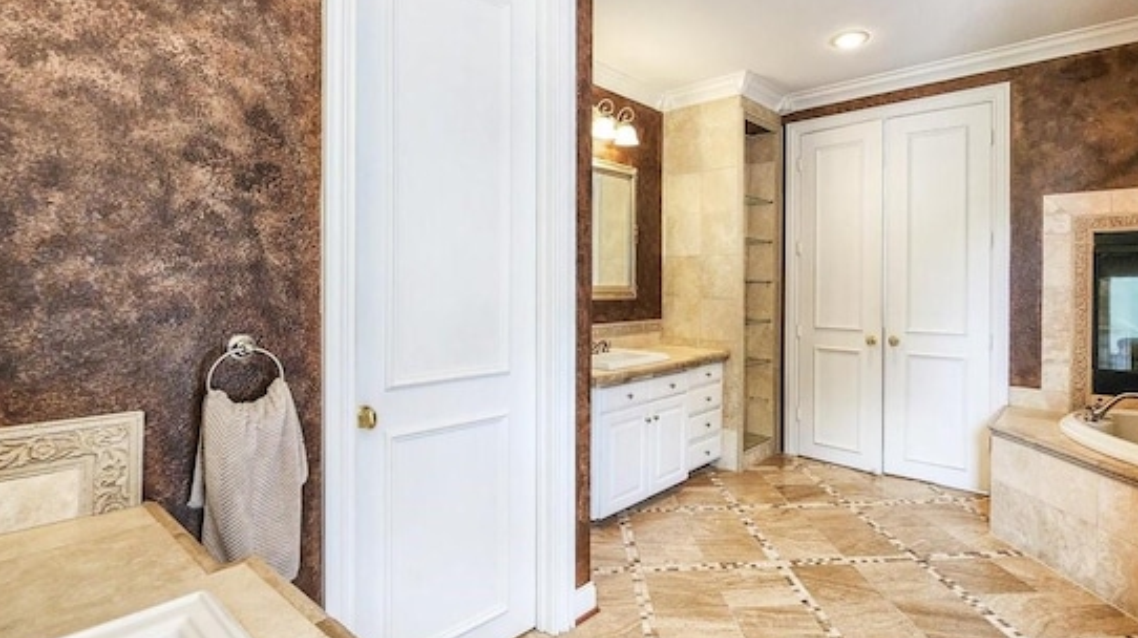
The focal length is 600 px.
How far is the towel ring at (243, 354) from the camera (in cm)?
129.6
